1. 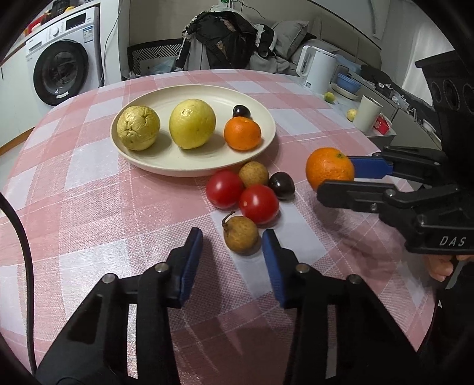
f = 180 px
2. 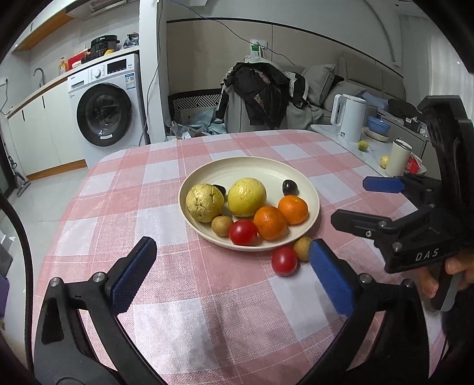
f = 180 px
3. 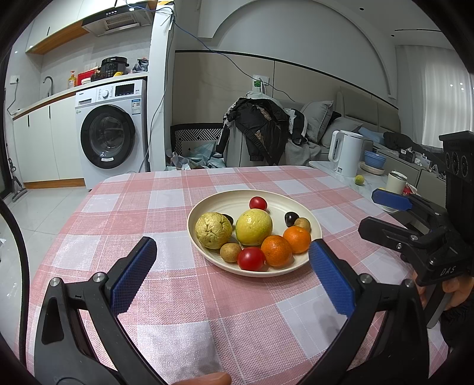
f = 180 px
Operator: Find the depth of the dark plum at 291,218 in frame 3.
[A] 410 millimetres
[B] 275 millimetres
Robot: B
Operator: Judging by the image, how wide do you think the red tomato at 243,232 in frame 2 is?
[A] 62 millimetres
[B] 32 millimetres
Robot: B
